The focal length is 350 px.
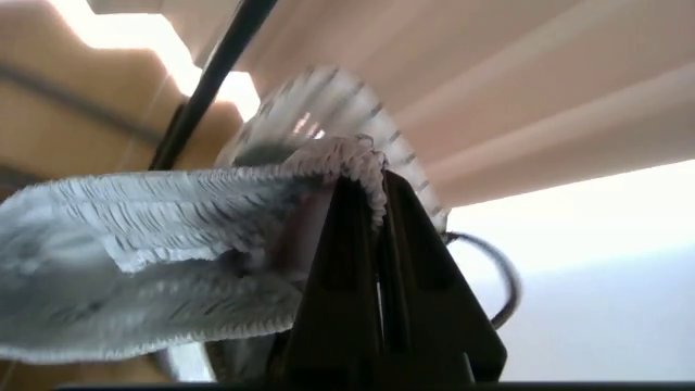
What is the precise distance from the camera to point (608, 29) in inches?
19.54

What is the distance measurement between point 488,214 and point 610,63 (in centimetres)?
48.0

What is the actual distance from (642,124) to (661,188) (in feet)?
0.527

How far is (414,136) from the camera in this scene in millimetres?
825

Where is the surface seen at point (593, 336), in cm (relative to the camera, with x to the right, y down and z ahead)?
(48.4, 26.8, 68.1)

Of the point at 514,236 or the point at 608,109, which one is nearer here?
the point at 608,109

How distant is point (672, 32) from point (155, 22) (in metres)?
0.827

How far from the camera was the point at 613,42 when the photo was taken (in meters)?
0.515

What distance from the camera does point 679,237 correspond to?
2.092ft

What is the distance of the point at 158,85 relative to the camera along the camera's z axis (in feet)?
2.222

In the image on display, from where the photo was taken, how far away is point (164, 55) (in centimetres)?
67.6

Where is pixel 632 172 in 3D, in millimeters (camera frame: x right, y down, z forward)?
(593, -55, 720)

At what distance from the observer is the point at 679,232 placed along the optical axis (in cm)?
63.7

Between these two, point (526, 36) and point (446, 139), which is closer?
point (526, 36)

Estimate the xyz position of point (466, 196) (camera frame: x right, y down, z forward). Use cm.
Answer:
(33.1, -0.7, 96.8)

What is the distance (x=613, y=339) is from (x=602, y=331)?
2.0 centimetres

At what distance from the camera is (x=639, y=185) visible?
70.2 centimetres

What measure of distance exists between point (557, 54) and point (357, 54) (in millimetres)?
329

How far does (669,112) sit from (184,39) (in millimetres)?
862

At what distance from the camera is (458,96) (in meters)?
0.683

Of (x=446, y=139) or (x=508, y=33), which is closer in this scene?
(x=508, y=33)
